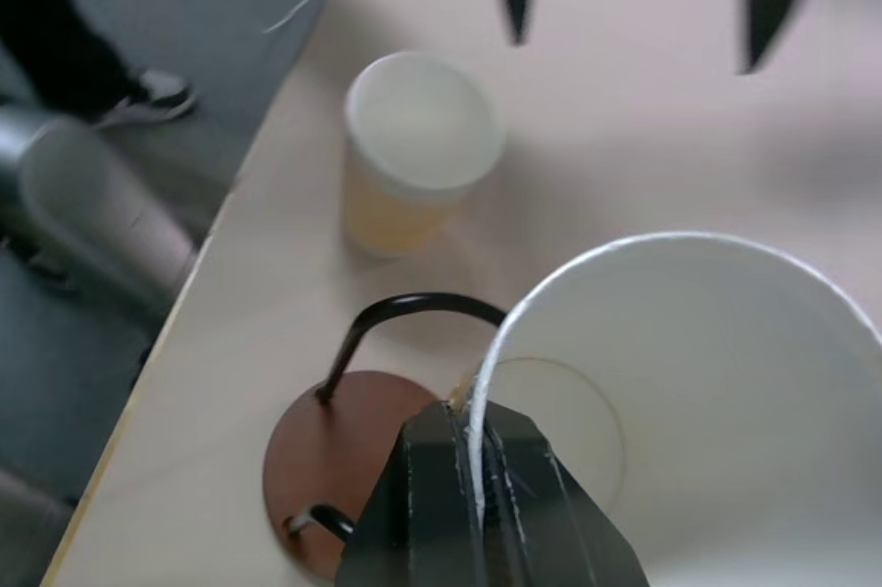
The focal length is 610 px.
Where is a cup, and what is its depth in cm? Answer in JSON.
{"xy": [424, 127], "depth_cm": 27.4}
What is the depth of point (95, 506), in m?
0.263
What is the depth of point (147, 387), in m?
0.283
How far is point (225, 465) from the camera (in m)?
0.279
